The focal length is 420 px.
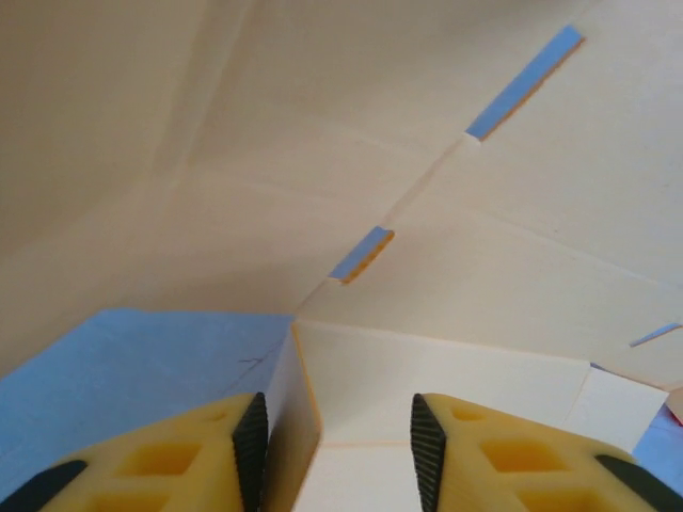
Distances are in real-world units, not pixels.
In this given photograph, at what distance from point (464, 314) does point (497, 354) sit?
0.117 ft

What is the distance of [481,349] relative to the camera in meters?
0.14

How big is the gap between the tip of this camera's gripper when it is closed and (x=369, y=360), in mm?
30

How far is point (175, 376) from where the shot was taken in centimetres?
13.3

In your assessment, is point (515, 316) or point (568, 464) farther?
point (515, 316)

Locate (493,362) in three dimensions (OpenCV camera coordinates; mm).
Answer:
(57, 38, 150)

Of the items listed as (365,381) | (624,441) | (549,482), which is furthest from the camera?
(624,441)

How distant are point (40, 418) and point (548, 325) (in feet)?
0.53

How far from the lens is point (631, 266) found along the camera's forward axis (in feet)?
0.41

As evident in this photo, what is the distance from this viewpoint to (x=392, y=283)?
107 mm

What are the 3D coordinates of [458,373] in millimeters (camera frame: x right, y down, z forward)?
(42, 40, 142)

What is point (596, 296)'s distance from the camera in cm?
13.4

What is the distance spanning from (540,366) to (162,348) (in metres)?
0.14

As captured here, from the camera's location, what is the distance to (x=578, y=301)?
0.443 ft

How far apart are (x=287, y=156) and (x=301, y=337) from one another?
0.05m

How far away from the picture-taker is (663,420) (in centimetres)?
22.2

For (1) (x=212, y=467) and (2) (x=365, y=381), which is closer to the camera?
(1) (x=212, y=467)

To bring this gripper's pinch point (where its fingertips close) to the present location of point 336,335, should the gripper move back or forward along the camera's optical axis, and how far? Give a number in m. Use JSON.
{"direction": "forward", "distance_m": 0.022}

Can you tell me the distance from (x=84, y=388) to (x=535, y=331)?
5.78 inches

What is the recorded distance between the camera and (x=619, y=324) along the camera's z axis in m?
0.15

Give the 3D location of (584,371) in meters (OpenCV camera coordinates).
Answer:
(0.109, 0.050, 0.183)

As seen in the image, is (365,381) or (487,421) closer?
(487,421)

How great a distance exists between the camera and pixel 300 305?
10.5 centimetres

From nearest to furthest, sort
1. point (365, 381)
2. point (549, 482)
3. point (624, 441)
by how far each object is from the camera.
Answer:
point (549, 482)
point (365, 381)
point (624, 441)

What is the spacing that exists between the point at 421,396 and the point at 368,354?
0.04 metres

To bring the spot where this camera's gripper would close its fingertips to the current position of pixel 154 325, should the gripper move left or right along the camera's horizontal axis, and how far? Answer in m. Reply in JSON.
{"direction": "left", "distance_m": 0.059}

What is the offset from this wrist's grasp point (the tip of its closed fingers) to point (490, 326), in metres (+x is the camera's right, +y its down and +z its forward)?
(0.050, -0.013, 0.043)
